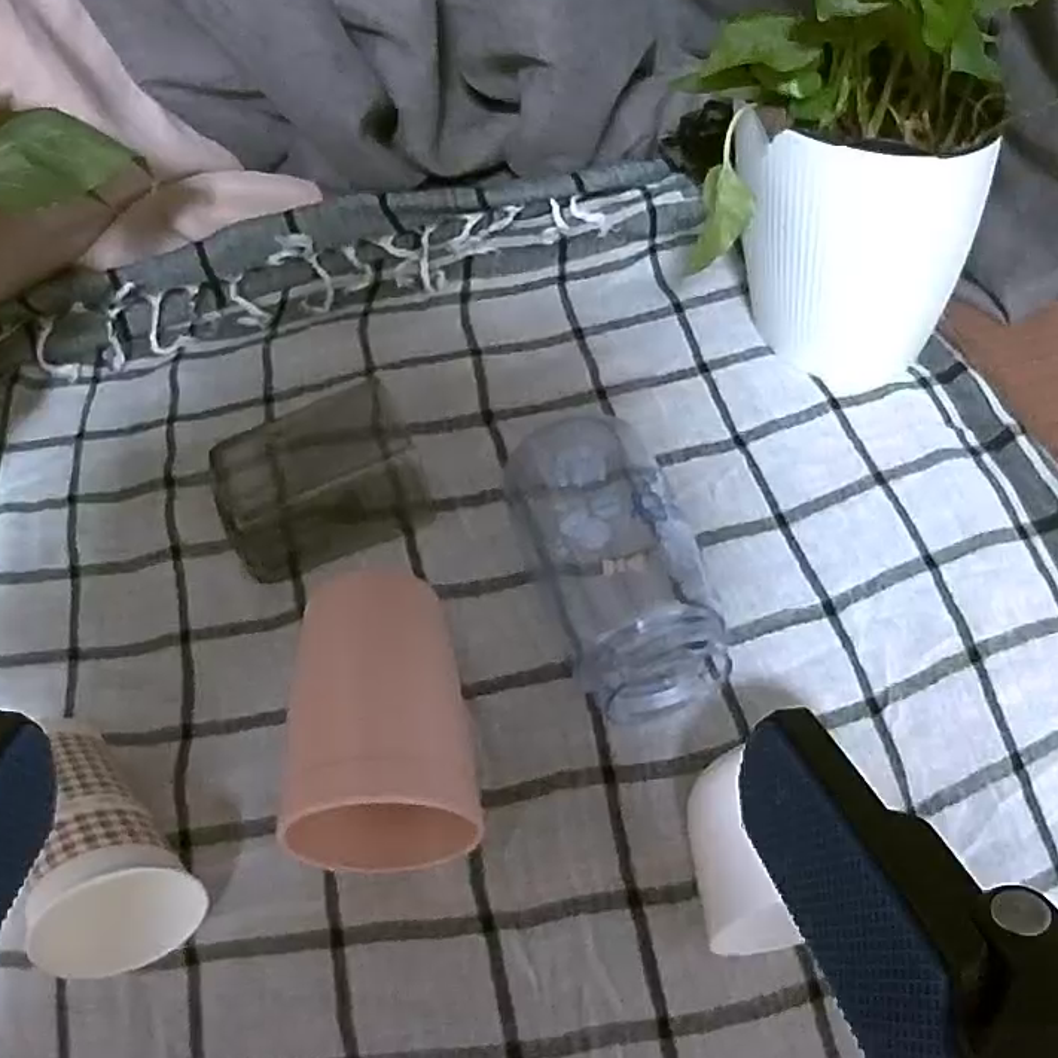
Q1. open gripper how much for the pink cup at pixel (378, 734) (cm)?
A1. For the pink cup at pixel (378, 734), the width is 7 cm.

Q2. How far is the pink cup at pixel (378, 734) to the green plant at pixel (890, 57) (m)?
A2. distance from the pink cup at pixel (378, 734) to the green plant at pixel (890, 57) is roughly 0.38 m

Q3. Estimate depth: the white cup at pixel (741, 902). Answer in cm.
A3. In camera coordinates, the white cup at pixel (741, 902) has a depth of 25 cm.

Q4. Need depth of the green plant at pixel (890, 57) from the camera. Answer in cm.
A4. Seen from the camera, the green plant at pixel (890, 57) lies at a depth of 36 cm.

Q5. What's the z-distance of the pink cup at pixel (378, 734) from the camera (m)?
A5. Seen from the camera, the pink cup at pixel (378, 734) lies at a depth of 0.31 m.

